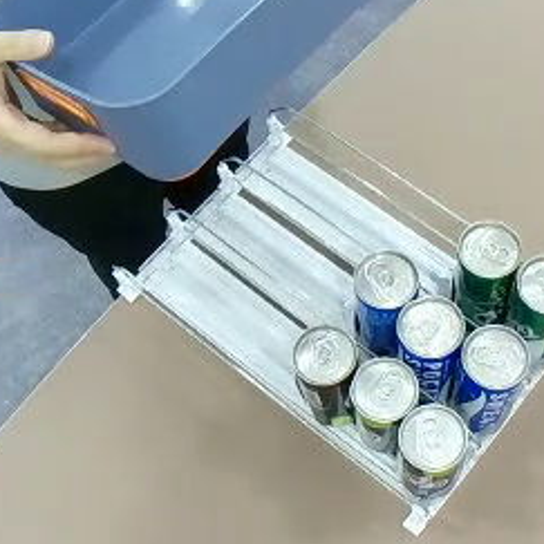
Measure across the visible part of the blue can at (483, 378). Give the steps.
Real size ~ 4.7 cm
Endpoints: (459, 376), (521, 383)
Size in pixels = sqrt((521 - 459)**2 + (383 - 376)**2) = 62 px
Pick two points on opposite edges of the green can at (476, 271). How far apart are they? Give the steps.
Real size ~ 4.4 cm
Endpoints: (457, 270), (513, 275)
Size in pixels = sqrt((513 - 457)**2 + (275 - 270)**2) = 56 px
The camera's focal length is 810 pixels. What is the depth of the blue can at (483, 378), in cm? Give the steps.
Distance = focal length * real size / size in pixels = 810 * 4.7 / 62 = 61.4 cm
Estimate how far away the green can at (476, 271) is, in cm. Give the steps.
Distance = focal length * real size / size in pixels = 810 * 4.4 / 56 = 63.6 cm
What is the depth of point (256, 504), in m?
0.704
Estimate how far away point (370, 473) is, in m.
0.709
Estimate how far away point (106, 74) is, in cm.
62.0
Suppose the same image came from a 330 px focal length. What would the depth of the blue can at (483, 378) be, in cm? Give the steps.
Distance = focal length * real size / size in pixels = 330 * 4.7 / 62 = 25.0 cm
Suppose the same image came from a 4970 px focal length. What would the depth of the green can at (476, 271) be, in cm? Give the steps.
Distance = focal length * real size / size in pixels = 4970 * 4.4 / 56 = 390.5 cm
